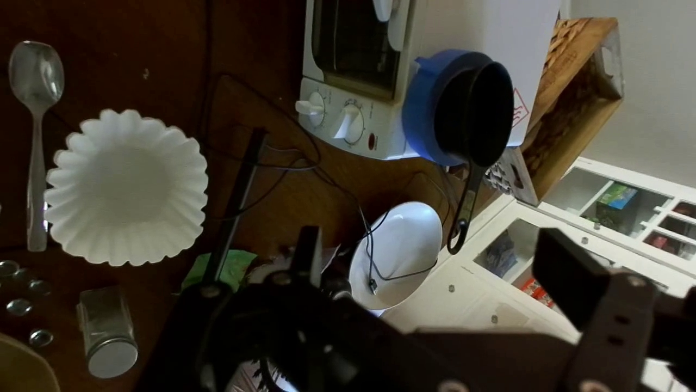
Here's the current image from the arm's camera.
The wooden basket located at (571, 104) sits 33.3 inches from the camera.
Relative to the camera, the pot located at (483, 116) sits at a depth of 15.4 inches.
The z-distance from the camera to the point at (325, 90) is 17.8 inches.
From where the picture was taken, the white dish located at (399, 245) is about 29.4 inches away.
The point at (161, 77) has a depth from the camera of 16.7 inches.
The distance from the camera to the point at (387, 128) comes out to 14.7 inches.
